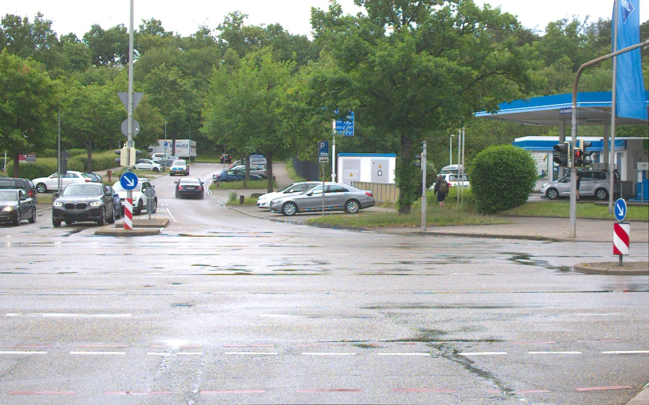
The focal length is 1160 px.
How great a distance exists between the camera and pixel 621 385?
30.1 feet

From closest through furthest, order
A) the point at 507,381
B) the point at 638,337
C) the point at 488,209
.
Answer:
the point at 507,381 < the point at 638,337 < the point at 488,209

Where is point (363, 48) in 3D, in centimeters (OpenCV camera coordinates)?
(149, -547, 4231)

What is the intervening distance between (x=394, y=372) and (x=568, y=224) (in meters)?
32.3

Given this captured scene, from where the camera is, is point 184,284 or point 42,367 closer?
point 42,367

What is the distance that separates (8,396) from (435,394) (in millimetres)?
3126

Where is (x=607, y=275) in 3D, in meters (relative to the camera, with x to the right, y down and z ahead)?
(5.26, 1.42, 21.37)

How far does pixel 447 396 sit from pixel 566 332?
421 centimetres

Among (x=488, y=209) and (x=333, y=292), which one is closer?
(x=333, y=292)

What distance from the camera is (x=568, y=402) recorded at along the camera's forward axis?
8.49 m

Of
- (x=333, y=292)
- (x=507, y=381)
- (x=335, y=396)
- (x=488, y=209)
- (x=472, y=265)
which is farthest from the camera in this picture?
(x=488, y=209)

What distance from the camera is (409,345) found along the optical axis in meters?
11.4

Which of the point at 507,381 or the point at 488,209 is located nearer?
the point at 507,381

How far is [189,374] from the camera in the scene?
31.0 ft

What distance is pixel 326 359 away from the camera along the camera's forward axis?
412 inches

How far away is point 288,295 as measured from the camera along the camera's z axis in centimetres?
1674

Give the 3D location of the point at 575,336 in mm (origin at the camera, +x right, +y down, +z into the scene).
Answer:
(2677, 1459, 12247)

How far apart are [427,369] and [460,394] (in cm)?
116

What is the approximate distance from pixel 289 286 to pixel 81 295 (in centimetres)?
322

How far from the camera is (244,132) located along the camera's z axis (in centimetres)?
6766

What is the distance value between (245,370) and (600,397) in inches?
117

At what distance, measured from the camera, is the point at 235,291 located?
17.2 metres

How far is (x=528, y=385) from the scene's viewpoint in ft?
30.2
